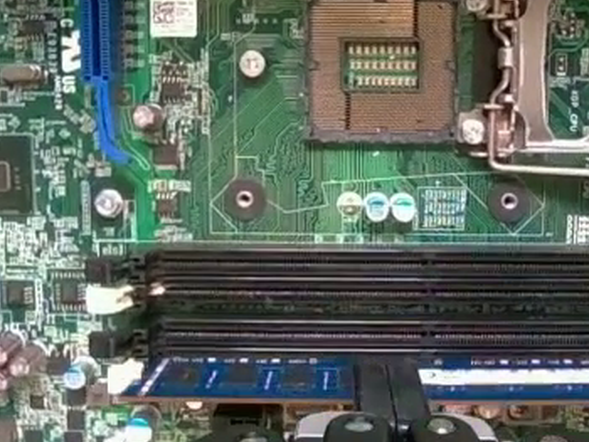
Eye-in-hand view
[INFO] viewer distance to the motherboard at [254, 140]: 0.189 metres
[INFO] depth of the ram at [317, 378]: 0.181 metres
[INFO] depth at pixel [544, 378]: 0.176 metres
[INFO] depth reading for pixel [187, 390]: 0.181 metres
[INFO] farther target (pixel [443, 417], pixel [414, 375]): pixel [414, 375]
[INFO] depth of pixel [4, 190]: 0.196 metres
[INFO] true distance the motherboard at [254, 140] to the ram at [317, 378]: 0.068 metres
[INFO] distance camera to pixel [584, 320]: 0.184 metres
